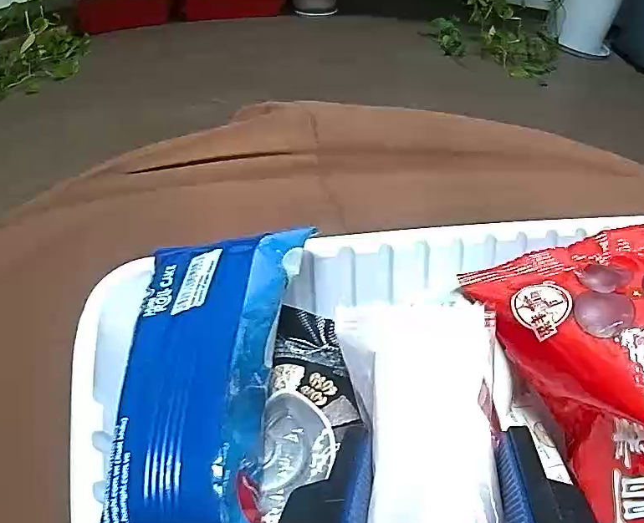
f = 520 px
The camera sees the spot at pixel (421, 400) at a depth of 123 mm.
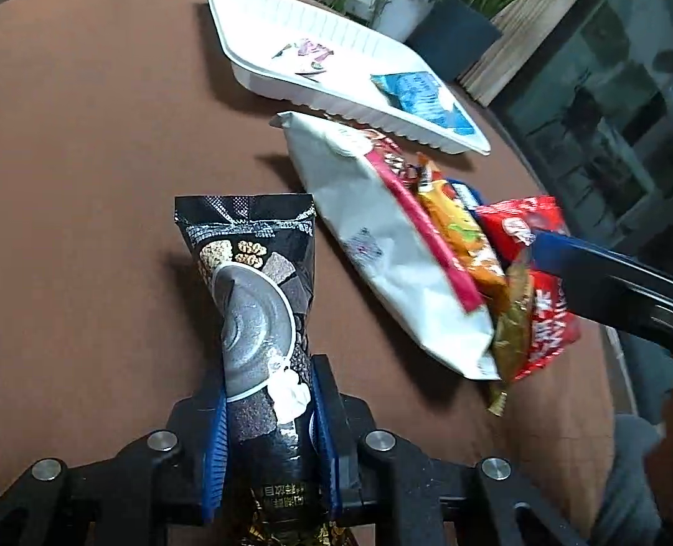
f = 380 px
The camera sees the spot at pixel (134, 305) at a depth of 151 mm.
